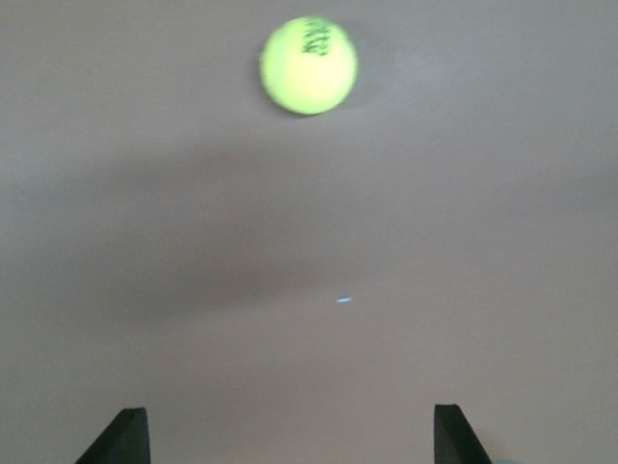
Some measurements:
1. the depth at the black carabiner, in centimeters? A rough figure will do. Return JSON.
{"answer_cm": null}
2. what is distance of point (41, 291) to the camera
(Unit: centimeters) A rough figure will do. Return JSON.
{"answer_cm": 43}
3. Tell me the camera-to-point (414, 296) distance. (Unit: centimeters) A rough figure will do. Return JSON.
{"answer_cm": 44}
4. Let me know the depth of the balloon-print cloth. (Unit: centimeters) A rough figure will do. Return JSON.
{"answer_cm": null}
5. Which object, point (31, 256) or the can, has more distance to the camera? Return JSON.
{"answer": null}
